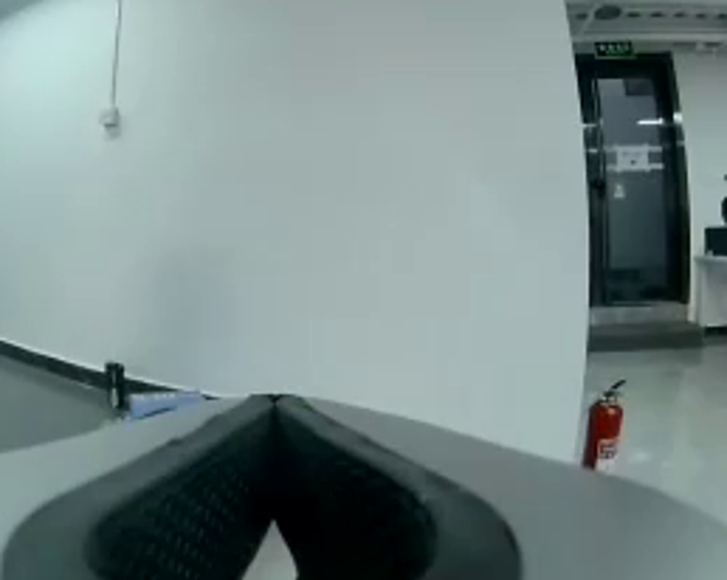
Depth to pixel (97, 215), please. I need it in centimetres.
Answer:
It's 166 cm away.
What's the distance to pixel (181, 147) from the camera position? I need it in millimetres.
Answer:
About 1531 mm from the camera.
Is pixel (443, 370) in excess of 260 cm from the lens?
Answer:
no
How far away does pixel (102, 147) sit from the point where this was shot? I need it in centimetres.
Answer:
Roughly 160 cm.
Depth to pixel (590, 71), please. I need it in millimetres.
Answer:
Roughly 3466 mm.
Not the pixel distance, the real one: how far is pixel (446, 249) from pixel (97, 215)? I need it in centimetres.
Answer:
Around 149 cm, point to point.
